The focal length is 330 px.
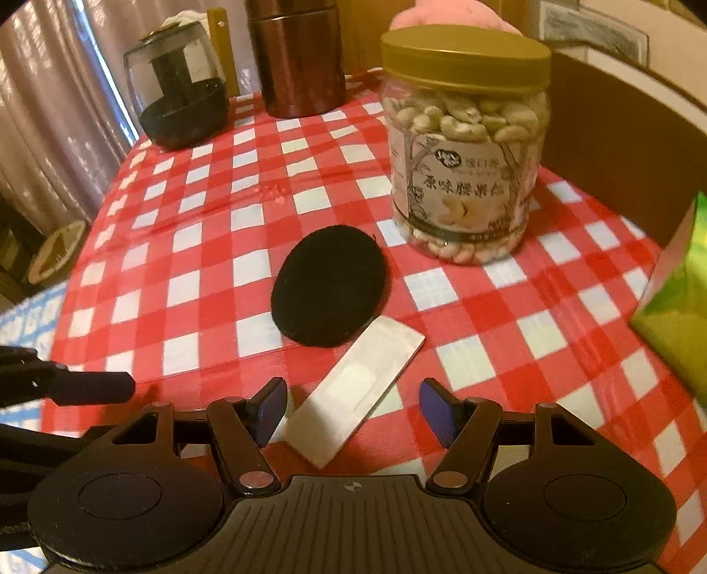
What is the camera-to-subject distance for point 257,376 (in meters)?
0.178

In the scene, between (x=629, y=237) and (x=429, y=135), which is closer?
(x=429, y=135)

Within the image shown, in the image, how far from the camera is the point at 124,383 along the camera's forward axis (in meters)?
0.152

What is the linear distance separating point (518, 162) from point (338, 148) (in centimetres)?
20.2

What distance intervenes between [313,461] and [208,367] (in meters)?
0.086

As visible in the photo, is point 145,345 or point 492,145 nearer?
point 492,145

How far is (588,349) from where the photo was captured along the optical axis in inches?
6.41

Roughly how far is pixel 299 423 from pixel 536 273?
0.176 meters

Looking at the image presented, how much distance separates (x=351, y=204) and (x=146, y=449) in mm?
228

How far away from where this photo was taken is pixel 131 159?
0.371 meters

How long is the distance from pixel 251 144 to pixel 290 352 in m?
0.267

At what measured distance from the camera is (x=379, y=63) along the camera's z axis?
1.453ft

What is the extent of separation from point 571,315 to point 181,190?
0.360 metres

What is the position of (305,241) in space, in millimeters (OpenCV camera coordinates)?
(-32, -43, 221)

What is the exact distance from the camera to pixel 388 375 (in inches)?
6.68

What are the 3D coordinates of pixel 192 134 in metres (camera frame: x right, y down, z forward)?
(-0.199, -0.213, 0.338)

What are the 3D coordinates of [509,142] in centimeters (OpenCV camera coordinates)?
(7.6, -7.9, 13.4)

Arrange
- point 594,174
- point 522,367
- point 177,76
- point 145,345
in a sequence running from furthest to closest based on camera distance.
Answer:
point 177,76
point 594,174
point 145,345
point 522,367

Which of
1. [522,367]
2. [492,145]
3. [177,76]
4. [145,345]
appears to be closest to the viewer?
[492,145]

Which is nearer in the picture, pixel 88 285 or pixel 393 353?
pixel 393 353

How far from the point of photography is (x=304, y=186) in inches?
10.66

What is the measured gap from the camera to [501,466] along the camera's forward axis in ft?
0.405

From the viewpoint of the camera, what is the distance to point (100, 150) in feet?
3.429
